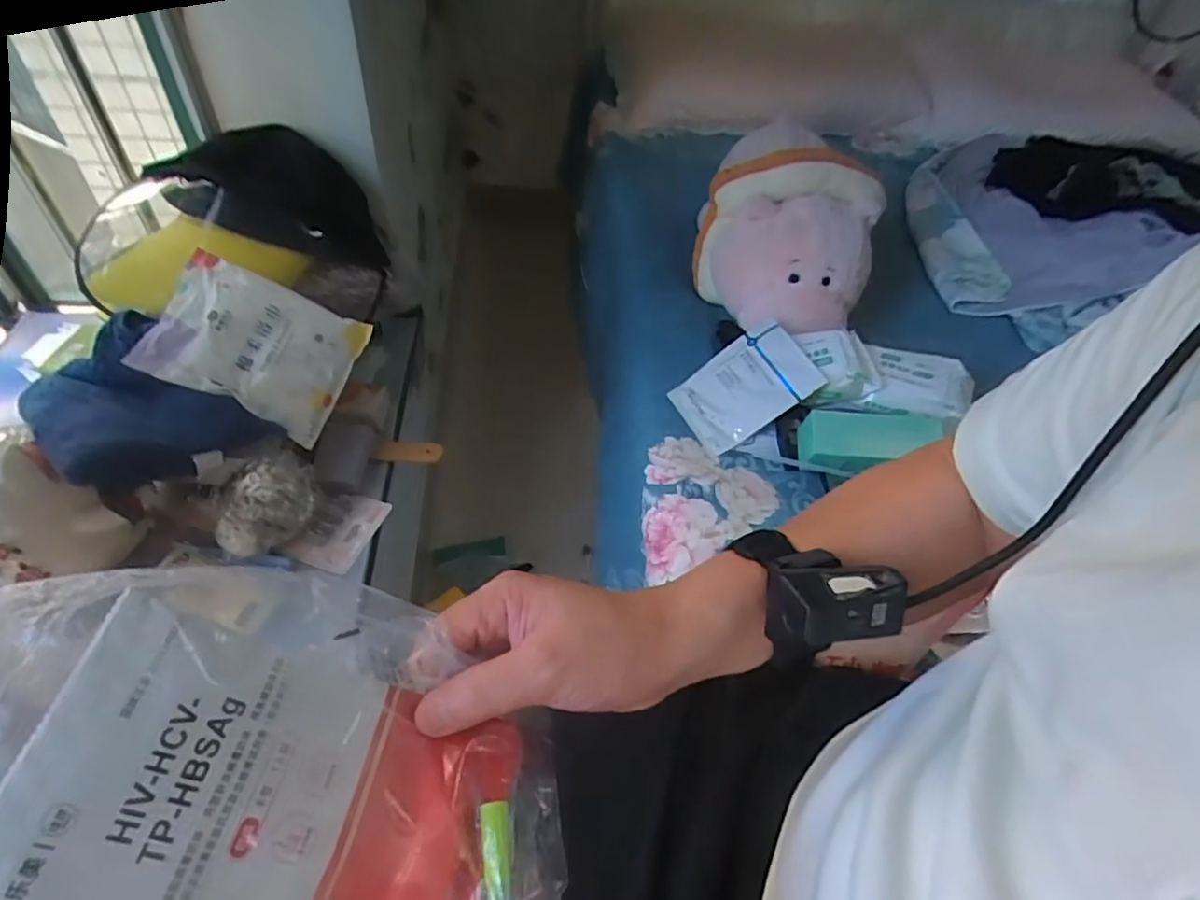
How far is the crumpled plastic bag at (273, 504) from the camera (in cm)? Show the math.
Edges: (266, 456), (266, 554)
Real size ≈ 11.0 cm
Size in pixels = 554 - 456 = 98 px
Focal length ≈ 630 px
Distance from the camera = focal length · real size / size in pixels = 630 · 11.0 / 98 = 70.7 cm
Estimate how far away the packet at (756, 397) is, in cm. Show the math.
Edges: (689, 427), (801, 347)
Real size ≈ 16.3 cm
Size in pixels = √((801 - 689)² + (427 - 347)²) = 138 px
Distance from the camera = focal length · real size / size in pixels = 630 · 16.3 / 138 = 74.4 cm
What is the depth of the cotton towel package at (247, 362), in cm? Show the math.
Edges: (164, 310), (342, 392)
Real size ≈ 22.9 cm
Size in pixels = √((342 - 164)² + (392 - 310)²) = 196 px
Distance from the camera = focal length · real size / size in pixels = 630 · 22.9 / 196 = 73.6 cm
